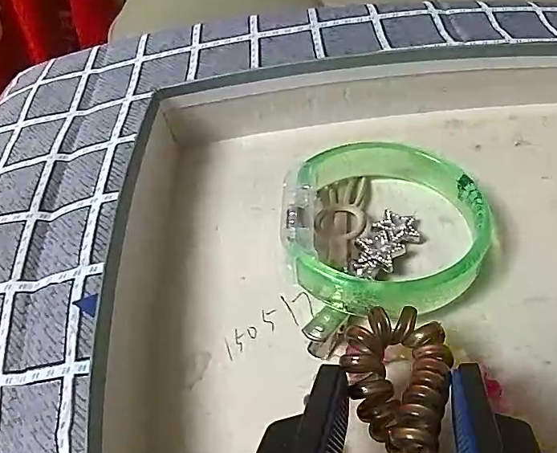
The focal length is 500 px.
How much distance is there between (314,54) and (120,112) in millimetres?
120

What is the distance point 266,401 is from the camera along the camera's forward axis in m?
0.15

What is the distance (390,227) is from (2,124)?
0.881 ft

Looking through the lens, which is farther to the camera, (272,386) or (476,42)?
(476,42)

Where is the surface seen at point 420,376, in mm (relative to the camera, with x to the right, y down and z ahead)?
(35, 38, 118)

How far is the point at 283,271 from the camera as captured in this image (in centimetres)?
17.8

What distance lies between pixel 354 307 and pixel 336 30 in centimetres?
21.5

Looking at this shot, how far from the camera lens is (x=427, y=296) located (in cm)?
14.7

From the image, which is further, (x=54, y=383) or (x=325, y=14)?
(x=325, y=14)

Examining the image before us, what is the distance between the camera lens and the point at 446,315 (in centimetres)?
15.3

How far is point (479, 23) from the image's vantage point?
0.948 ft

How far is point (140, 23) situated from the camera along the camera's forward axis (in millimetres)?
516

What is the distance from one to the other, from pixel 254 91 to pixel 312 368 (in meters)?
0.12

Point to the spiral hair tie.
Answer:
(408, 418)

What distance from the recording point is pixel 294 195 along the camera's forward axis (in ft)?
0.57

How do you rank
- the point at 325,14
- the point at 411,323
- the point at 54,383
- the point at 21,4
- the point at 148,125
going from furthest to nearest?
the point at 21,4 > the point at 325,14 > the point at 148,125 > the point at 54,383 > the point at 411,323

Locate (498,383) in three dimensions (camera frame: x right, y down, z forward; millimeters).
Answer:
(65, 48, 133)

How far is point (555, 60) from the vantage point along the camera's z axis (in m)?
0.20
